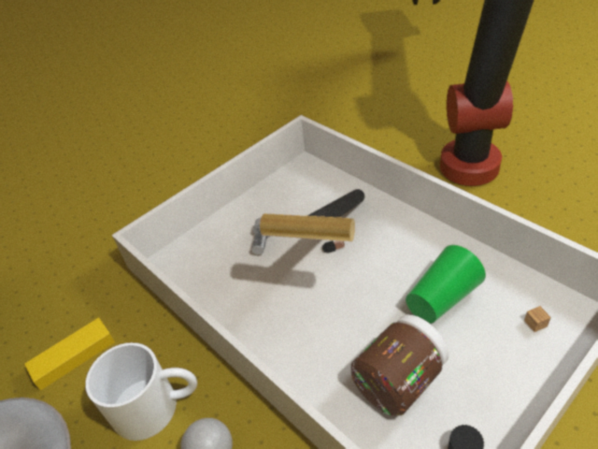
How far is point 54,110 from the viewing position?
4.059ft

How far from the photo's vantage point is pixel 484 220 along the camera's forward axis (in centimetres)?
77.0

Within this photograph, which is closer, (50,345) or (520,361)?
(520,361)

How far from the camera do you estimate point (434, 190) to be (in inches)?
31.94

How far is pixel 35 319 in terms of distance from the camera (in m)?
0.789

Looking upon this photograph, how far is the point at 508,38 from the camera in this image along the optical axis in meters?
0.690

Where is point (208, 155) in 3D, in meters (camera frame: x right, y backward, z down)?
(-0.177, -1.042, -0.135)

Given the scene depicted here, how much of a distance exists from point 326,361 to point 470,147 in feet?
1.407

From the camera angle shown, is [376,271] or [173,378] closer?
[173,378]

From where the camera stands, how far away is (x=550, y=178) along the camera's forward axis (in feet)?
2.922

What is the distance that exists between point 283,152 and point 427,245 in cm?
32.3

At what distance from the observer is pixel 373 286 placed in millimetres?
762

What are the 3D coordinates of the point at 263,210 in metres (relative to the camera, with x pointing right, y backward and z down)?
(-0.060, -0.904, -0.023)

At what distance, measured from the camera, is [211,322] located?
0.657 m

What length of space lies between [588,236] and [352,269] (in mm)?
355

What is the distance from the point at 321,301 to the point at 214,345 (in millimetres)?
161

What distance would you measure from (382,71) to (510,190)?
466 mm

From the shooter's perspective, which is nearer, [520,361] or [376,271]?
[520,361]

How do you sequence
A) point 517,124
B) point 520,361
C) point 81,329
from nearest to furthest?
point 520,361
point 81,329
point 517,124

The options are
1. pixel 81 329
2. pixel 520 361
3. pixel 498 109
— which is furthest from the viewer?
pixel 498 109

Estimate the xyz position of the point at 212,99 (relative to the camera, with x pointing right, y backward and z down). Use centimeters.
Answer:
(-19.5, -119.7, -28.2)

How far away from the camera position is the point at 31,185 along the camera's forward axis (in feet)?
3.391

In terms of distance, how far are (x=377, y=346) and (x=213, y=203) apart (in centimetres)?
41.8
